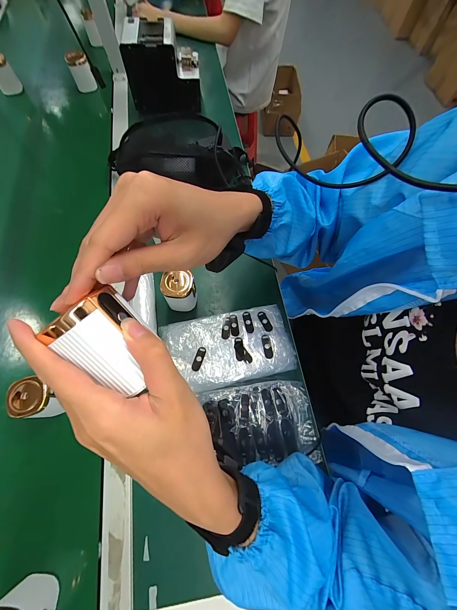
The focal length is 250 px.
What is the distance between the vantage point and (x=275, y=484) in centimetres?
24.1

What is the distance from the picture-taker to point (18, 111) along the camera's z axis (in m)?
0.821

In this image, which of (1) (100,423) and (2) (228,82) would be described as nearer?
(1) (100,423)

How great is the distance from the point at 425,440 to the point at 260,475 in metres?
0.157

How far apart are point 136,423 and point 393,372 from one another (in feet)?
0.897

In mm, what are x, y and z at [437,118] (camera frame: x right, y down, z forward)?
(203, -181, 244)

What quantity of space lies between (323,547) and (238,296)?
0.374 m

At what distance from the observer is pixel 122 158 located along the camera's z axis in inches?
21.86

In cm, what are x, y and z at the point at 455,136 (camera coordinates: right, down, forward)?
(18.7, -13.9, 20.7)

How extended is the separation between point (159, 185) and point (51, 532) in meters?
0.720

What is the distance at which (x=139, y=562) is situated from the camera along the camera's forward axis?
34.2 cm

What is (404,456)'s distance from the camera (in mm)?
225

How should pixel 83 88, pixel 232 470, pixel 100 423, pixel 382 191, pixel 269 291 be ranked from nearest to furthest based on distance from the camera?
pixel 100 423 → pixel 232 470 → pixel 382 191 → pixel 269 291 → pixel 83 88

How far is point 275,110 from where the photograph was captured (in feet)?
5.401

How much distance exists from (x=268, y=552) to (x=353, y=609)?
12.3 cm

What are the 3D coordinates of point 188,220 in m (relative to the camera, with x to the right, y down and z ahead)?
(-0.029, -0.061, 0.183)

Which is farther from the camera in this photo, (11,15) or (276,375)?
(11,15)

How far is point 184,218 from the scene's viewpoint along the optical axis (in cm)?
18.1

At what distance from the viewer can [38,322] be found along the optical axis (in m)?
0.482

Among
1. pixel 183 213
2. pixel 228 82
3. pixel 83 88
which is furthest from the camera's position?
pixel 228 82

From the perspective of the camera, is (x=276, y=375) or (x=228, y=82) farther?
(x=228, y=82)

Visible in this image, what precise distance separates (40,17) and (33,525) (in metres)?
1.861

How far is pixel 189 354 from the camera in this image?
42.1cm
